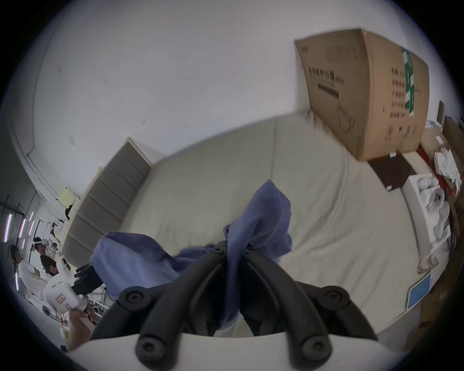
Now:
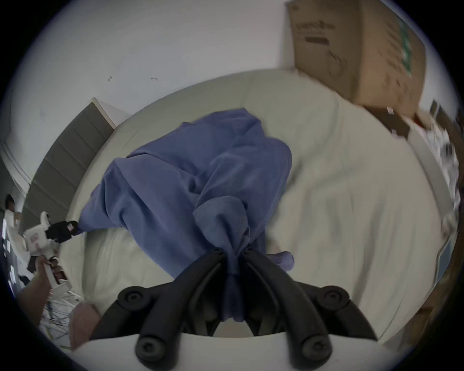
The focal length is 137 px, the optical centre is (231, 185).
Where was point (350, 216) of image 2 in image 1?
[330, 271]
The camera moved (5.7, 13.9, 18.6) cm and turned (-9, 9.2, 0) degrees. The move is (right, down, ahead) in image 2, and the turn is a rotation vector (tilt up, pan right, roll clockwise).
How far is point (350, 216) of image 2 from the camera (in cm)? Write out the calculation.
Same point in image 1: (330, 271)
Lens distortion: too large to triangulate
Estimated depth ~ 13.0 cm
